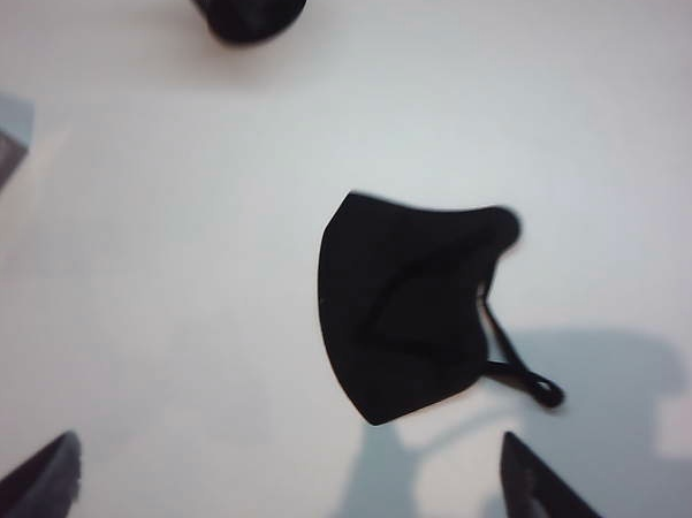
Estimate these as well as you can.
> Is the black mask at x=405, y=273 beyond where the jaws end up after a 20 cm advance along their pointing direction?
Nope.
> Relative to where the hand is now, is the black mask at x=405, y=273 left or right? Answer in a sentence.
For alignment with the black mask at x=405, y=273, the direction of travel is right.
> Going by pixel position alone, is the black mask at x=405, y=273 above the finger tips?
Yep.
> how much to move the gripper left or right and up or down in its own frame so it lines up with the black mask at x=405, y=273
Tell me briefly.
Shift 4.2 cm right and 8.0 cm down.
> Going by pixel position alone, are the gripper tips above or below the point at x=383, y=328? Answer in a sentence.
In the picture, the gripper tips are below the point at x=383, y=328.
